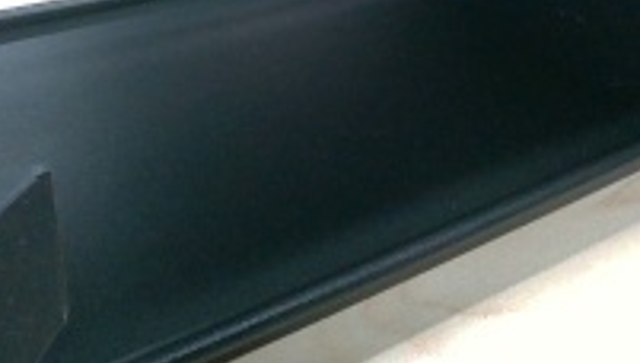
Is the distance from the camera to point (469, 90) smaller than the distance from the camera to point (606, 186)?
No.
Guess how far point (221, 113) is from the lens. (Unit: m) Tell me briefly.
It's about 0.163 metres away.
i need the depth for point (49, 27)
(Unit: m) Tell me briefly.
0.200 metres or so.
